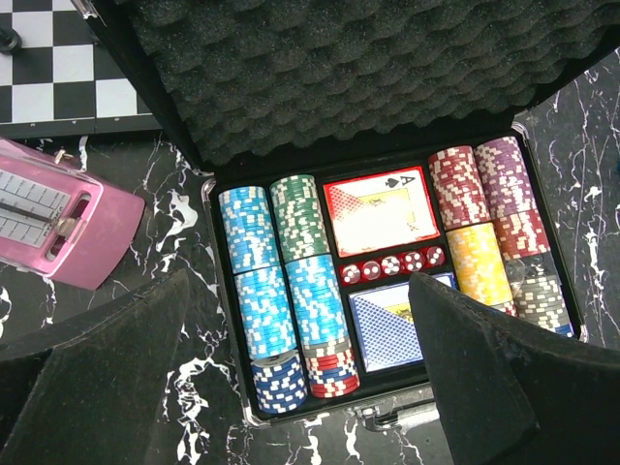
Query: Distance between the spot at pixel (452, 15) and the spot at pixel (441, 173) please
Options: 30.1 cm | 115.2 cm | 58.9 cm | 15.4 cm
Result: 15.4 cm
Query: Depth reading at the spot at pixel (64, 39)?
Options: 34.3 cm | 16.3 cm | 49.7 cm | 23.7 cm
Result: 34.3 cm
Query: Camera distance of the spot at pixel (98, 261)?
Options: 58.0 cm | 31.1 cm | 16.7 cm
Result: 31.1 cm
